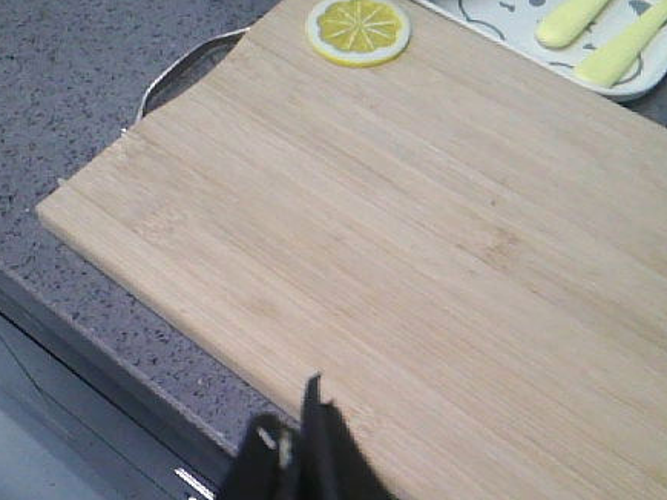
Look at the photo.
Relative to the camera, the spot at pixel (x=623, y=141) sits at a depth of 397 millimeters.
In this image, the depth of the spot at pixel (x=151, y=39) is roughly 442 millimeters.
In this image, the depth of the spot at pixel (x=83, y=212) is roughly 355 millimeters.
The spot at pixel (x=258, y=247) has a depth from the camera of 350 millimeters.
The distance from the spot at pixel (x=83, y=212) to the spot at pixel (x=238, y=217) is 74 millimeters.
